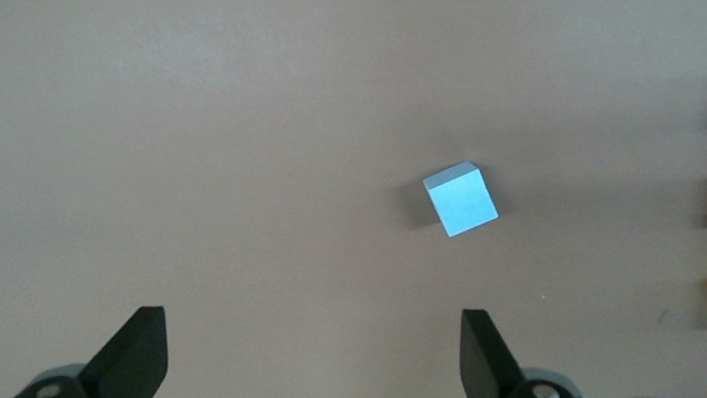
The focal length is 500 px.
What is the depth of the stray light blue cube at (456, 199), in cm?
54.5
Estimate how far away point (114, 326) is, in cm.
66.4
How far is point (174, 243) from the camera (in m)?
0.645
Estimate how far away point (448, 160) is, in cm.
61.3
